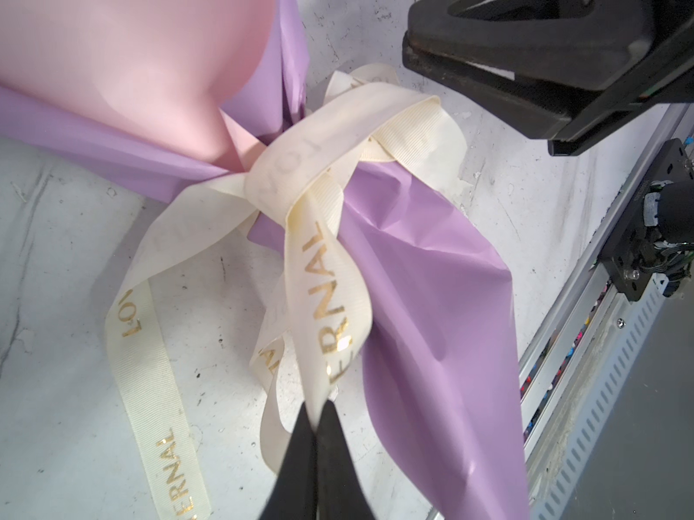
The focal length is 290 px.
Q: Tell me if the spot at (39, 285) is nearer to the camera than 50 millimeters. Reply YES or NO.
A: NO.
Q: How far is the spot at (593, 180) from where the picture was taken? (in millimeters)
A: 329 millimeters.
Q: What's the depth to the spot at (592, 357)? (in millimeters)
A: 328 millimeters.
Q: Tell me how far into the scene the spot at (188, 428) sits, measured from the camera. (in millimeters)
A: 158 millimeters.
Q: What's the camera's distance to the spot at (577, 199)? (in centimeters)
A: 31.7 centimeters.
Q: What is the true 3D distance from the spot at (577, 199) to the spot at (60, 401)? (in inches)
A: 17.0 inches.
